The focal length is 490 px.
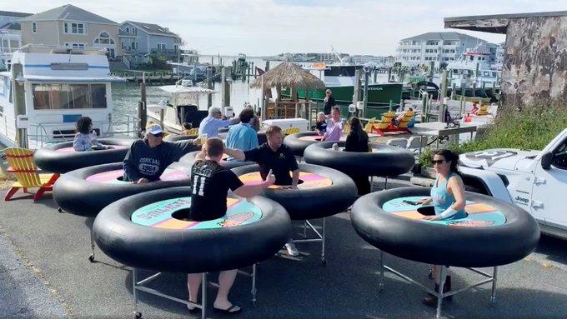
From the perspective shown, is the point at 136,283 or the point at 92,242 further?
the point at 92,242

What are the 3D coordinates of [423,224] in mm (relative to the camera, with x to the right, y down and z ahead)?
(1281, 597, 4520)

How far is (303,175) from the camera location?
7.01m

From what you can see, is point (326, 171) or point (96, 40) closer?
point (326, 171)

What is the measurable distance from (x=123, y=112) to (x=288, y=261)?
32931mm

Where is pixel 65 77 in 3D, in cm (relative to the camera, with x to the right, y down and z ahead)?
(-605, -227, 1368)

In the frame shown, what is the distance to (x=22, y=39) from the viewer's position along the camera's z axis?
60.7 meters

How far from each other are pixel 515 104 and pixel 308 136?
5.29m

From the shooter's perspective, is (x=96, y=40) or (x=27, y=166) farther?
(x=96, y=40)

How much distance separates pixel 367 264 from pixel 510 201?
227 cm

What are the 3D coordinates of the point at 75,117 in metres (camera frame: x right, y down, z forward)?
(-5.87, -1.18, 13.91)

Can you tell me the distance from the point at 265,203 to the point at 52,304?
2355 millimetres

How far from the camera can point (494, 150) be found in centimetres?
795

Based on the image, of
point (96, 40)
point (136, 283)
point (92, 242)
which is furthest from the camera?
point (96, 40)

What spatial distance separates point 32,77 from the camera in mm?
13273

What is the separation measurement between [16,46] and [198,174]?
240 ft

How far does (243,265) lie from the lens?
14.0ft

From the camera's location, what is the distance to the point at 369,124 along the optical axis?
1867 cm

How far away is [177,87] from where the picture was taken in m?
23.3

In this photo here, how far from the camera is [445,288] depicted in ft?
17.2

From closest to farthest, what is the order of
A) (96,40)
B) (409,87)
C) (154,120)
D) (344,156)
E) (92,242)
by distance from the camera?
(92,242) → (344,156) → (154,120) → (409,87) → (96,40)

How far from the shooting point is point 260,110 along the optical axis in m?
23.4

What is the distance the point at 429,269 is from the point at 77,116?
11.3m
